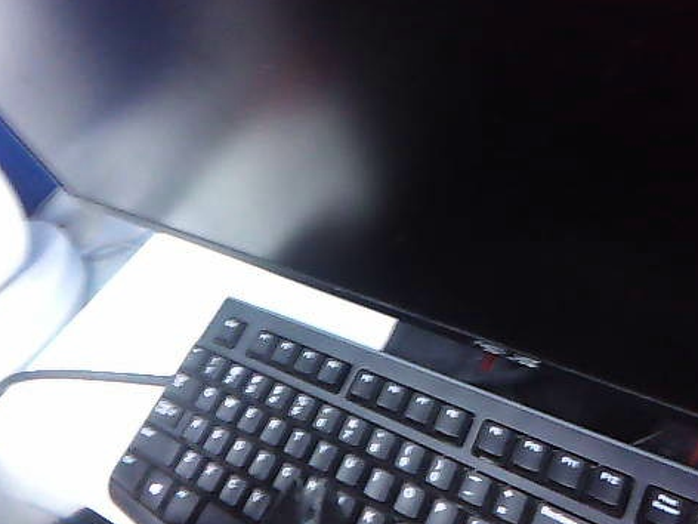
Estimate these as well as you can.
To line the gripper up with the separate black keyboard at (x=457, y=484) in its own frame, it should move 4.9 centimetres right and 20.9 centimetres down.
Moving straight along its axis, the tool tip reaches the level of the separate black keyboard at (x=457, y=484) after 16.2 centimetres.
